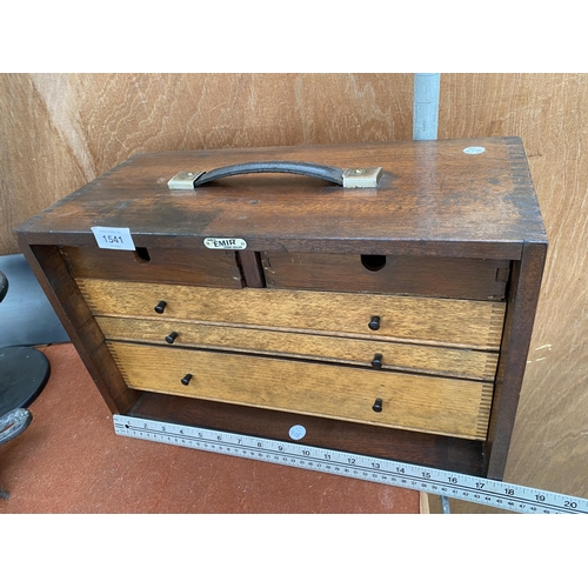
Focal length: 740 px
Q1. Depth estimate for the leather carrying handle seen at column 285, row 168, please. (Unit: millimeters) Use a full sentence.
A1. The z-distance from the camera to the leather carrying handle seen at column 285, row 168 is 669 mm.

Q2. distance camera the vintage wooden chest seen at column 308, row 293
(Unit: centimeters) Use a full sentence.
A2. In this image, the depth of the vintage wooden chest seen at column 308, row 293 is roughly 66.2 cm.

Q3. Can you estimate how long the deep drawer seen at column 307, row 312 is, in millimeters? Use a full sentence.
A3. The overall length of the deep drawer seen at column 307, row 312 works out to 384 mm.

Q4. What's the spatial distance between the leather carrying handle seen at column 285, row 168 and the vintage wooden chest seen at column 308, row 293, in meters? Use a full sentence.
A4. In the real scene, the leather carrying handle seen at column 285, row 168 and the vintage wooden chest seen at column 308, row 293 are separated by 0.115 m, point to point.

